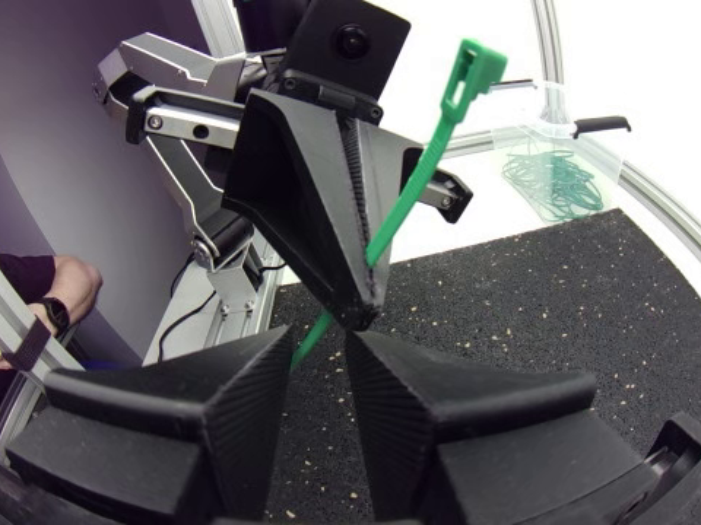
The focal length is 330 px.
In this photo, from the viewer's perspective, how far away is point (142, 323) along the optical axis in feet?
4.786

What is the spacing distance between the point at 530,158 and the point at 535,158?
19 millimetres

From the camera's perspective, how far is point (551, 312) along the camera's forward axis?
334mm

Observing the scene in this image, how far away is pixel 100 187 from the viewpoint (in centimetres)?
128.0

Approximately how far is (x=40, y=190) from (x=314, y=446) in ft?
4.863

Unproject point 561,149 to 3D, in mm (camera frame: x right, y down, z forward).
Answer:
(298, -152, 377)

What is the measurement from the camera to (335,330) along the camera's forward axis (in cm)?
40.6

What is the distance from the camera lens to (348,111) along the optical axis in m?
0.133

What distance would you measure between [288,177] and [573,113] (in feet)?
2.065

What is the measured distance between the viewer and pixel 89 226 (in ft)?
3.930

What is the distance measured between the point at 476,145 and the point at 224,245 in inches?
24.46

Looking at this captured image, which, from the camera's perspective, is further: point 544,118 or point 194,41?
point 194,41

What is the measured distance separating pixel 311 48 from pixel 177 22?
9.596 ft

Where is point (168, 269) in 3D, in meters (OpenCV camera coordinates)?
(-1.088, 0.050, 1.786)

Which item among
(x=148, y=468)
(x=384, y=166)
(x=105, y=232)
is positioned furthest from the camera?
(x=105, y=232)

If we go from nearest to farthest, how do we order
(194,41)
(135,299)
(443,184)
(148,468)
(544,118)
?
(148,468), (443,184), (544,118), (135,299), (194,41)

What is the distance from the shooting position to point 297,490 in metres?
0.254

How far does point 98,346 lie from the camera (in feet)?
4.070

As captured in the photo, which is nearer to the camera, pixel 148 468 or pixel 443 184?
pixel 148 468

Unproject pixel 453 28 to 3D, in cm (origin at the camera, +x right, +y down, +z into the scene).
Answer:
(24.4, -51.7, 58.3)

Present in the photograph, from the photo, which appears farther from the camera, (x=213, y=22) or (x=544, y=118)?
(x=544, y=118)

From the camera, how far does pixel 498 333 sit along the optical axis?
0.338 m

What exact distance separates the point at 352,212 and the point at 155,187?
208.2 centimetres
